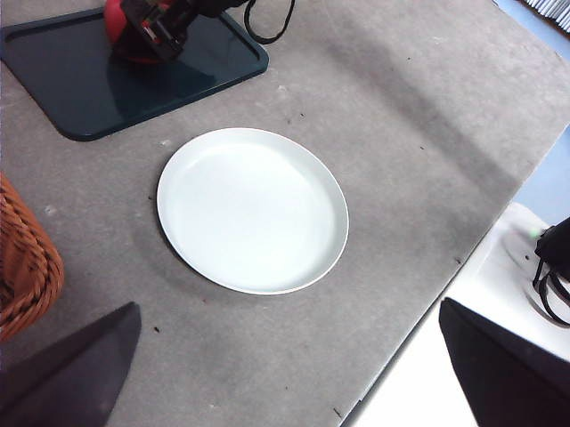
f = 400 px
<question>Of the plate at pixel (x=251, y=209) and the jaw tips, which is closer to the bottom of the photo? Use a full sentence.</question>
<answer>The jaw tips are nearer the bottom of the photo than the plate at pixel (x=251, y=209).</answer>
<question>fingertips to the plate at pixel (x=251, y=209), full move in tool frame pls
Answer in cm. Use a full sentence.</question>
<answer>The hand-frame displacement from the fingertips to the plate at pixel (x=251, y=209) is 4.1 cm to the left, 6.6 cm down and 27.4 cm forward.</answer>
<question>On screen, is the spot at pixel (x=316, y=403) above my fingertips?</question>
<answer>No.</answer>
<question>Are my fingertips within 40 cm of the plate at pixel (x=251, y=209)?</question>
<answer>yes</answer>
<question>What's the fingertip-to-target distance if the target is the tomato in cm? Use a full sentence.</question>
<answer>Measured at the fingertips, my distance to the tomato is 40.9 cm.</answer>
